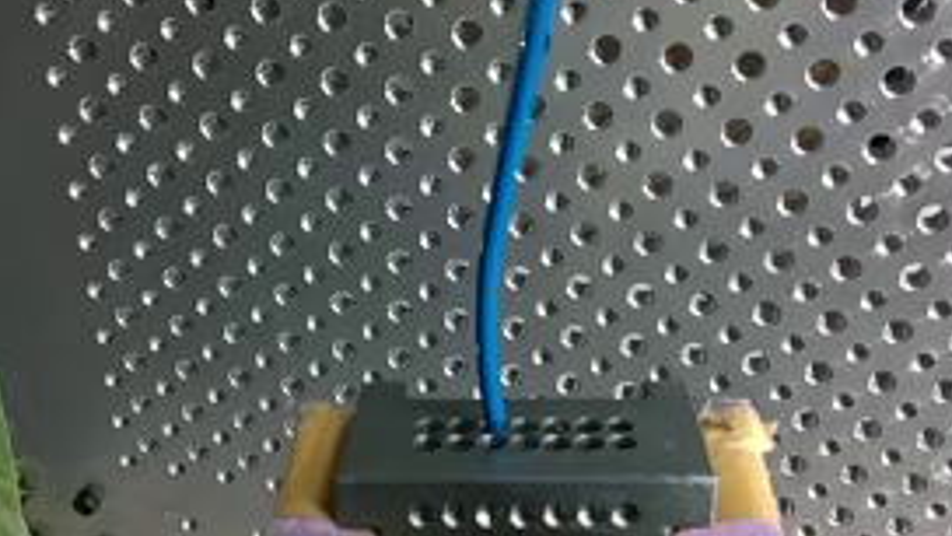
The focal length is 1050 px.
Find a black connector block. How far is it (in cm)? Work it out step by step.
Position in the image: (523, 471)
Edge pixels: (333, 479), (711, 469)
Apparent size = √((711 − 333)² + (479 − 469)²) = 378 px
Physical size ≈ 4.0 cm
Depth = focal length × physical size ÷ apparent size = 1050 × 4.0 ÷ 378 = 11.1 cm
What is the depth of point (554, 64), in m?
0.303
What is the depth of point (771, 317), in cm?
33.9
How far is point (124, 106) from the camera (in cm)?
33.4
